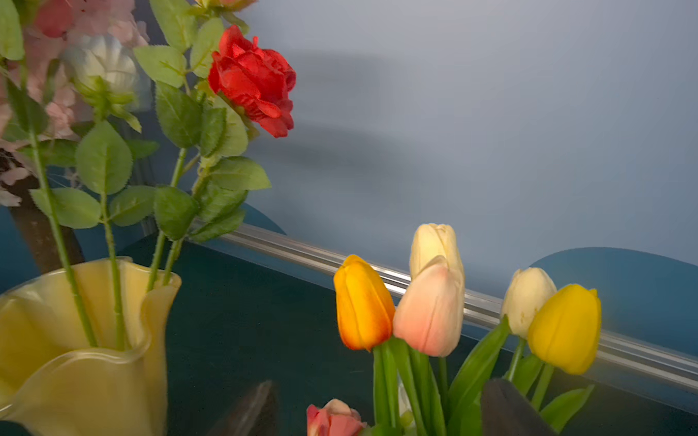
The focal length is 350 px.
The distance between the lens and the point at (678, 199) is 356 millimeters.
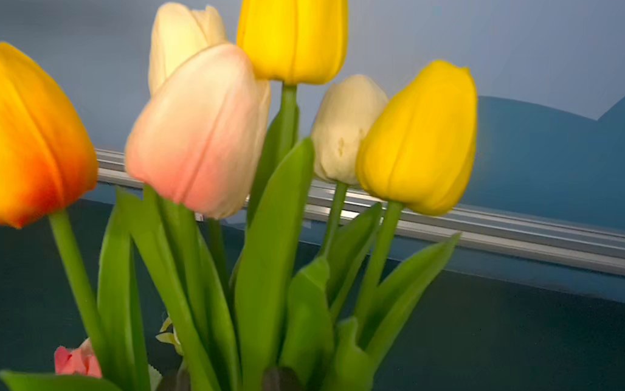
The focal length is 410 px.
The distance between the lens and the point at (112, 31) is 415 millimeters.
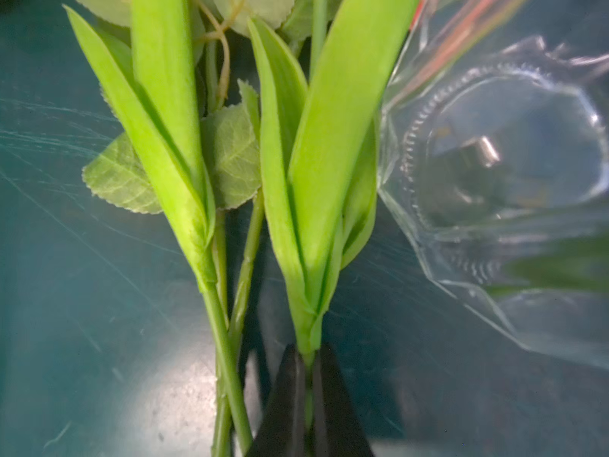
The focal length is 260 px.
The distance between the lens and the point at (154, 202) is 97 millimeters.
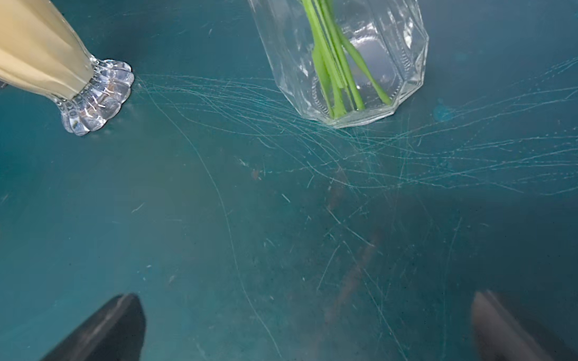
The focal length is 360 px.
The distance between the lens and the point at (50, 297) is 315 millimeters.
